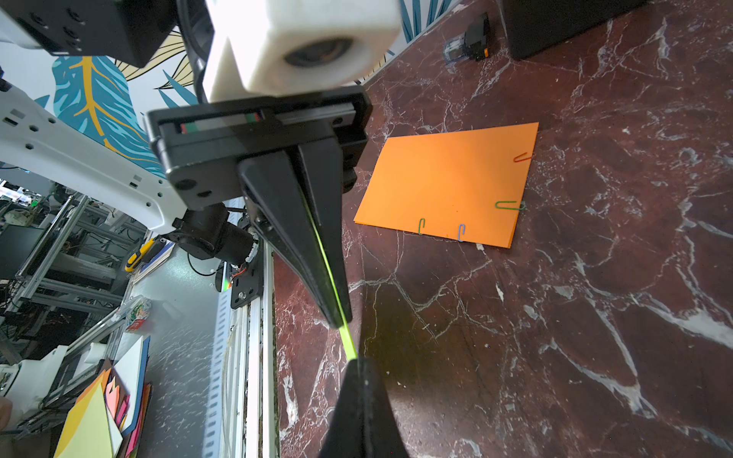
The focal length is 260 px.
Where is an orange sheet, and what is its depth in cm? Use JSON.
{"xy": [441, 177], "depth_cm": 33.9}
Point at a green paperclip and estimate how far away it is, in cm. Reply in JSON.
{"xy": [523, 205], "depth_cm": 27.0}
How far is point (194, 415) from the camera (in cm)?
39.7
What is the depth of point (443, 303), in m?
0.272
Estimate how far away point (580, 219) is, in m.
0.238
